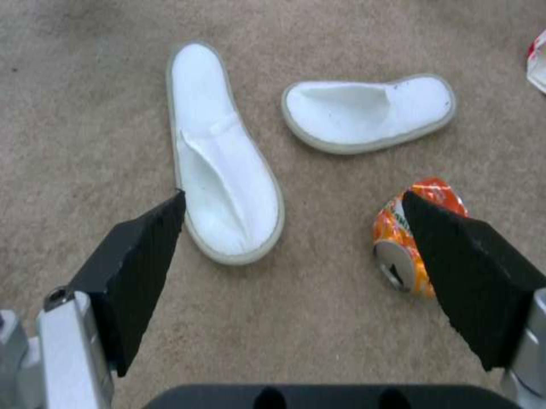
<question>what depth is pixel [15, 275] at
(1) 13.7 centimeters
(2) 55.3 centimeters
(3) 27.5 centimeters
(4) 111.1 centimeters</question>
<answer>(3)</answer>
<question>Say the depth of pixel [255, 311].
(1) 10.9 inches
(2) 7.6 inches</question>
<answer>(1)</answer>
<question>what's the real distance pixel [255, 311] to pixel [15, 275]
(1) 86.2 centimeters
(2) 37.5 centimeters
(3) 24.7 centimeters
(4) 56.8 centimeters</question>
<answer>(3)</answer>
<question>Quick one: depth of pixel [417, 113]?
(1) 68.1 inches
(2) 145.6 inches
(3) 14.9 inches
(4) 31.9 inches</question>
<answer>(3)</answer>
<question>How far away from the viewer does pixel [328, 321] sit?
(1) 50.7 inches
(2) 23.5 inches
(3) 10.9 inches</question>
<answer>(3)</answer>
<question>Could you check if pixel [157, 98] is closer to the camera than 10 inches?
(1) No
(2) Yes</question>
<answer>(1)</answer>
